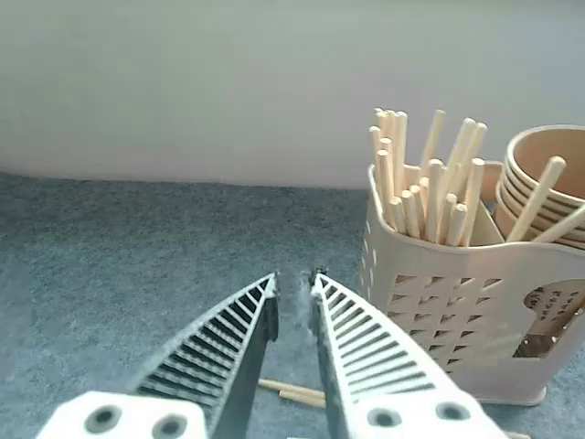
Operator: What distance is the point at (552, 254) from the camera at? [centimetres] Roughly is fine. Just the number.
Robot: 20
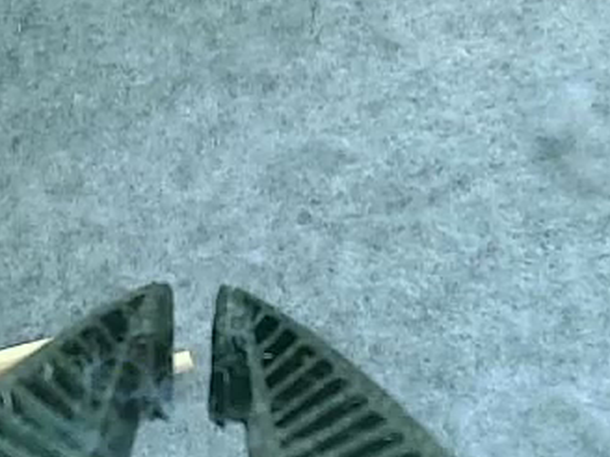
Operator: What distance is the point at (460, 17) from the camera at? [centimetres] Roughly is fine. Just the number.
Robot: 22
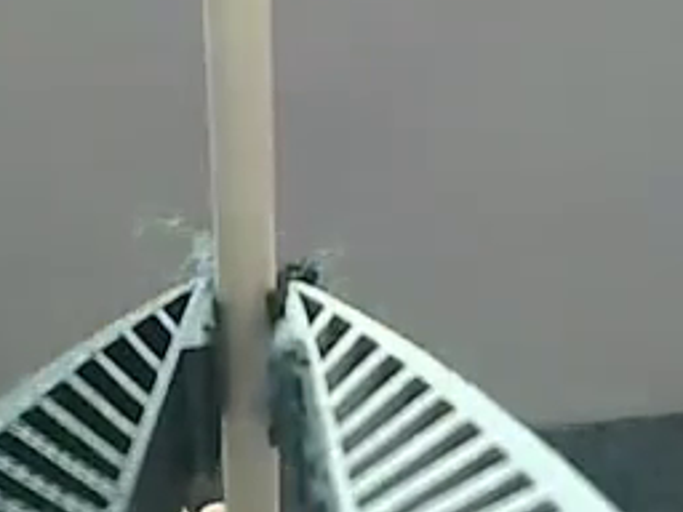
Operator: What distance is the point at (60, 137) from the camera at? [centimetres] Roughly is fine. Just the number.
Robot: 37
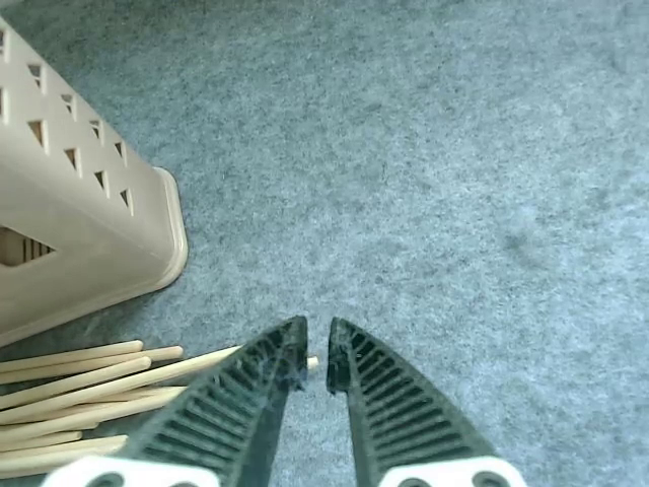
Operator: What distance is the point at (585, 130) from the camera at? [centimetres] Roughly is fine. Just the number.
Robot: 22
